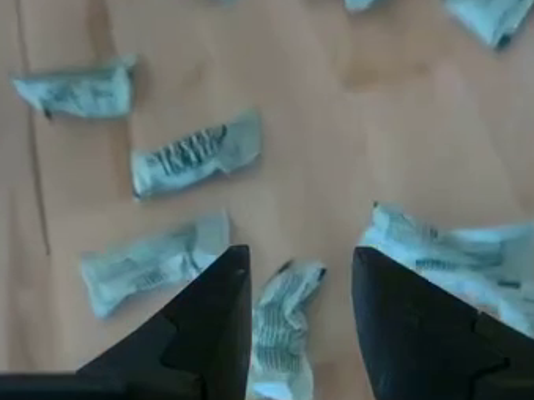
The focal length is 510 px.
For the green-and-white packet at (163, 260) to have a larger x coordinate than the pale green-and-white paper wrapper at (281, 380), which way must the x-axis increase across the image: left or right?
[A] left [B] right
Answer:
[A] left
Which direction, left or right, in the image should the green-and-white packet at (163, 260) be carried to place it onto the pale green-and-white paper wrapper at (281, 380)?
[A] left [B] right
Answer:
[B] right
